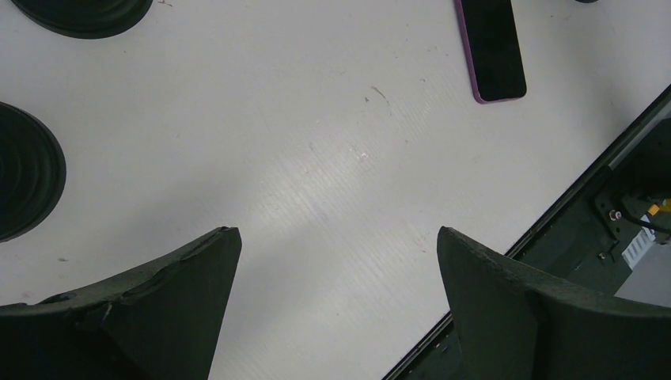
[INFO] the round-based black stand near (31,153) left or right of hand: left
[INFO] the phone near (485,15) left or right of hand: right
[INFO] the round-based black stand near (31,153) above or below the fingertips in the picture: above
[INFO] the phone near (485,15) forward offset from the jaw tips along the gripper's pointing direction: 33 cm
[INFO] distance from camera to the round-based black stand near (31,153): 27 cm
